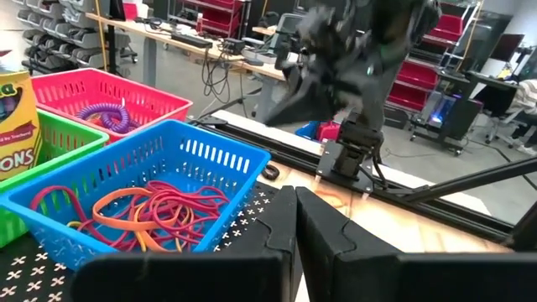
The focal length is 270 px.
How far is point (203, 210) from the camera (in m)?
0.235
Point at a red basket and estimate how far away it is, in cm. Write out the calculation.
Location: (416, 75)
Edges: (415, 84), (421, 64)
Size in the image = √((421 − 415)² + (84 − 64)²) = 21 px
Actual size ≈ 26.5 cm
Depth = focal length × actual size / size in the image = 270 × 26.5 / 21 = 340.7 cm
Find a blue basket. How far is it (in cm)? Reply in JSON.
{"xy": [174, 153], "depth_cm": 27.6}
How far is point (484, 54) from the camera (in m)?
3.406
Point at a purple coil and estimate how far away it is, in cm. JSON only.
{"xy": [99, 108], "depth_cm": 29.7}
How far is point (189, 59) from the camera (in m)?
4.045
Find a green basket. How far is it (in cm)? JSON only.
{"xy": [71, 139], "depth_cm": 22.7}
